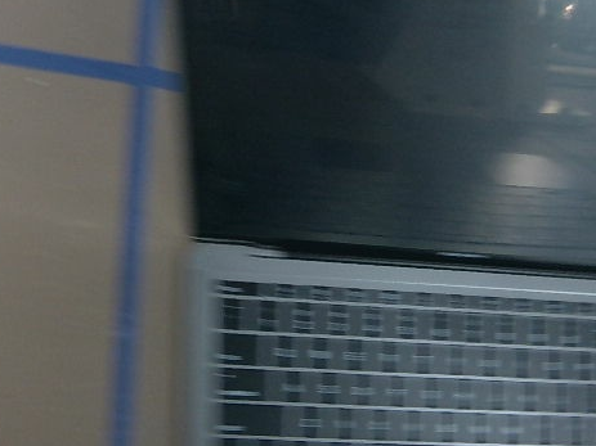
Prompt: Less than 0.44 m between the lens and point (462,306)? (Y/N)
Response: Y.

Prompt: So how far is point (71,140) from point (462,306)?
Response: 0.228 m.

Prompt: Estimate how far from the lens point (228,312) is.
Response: 0.315 m.

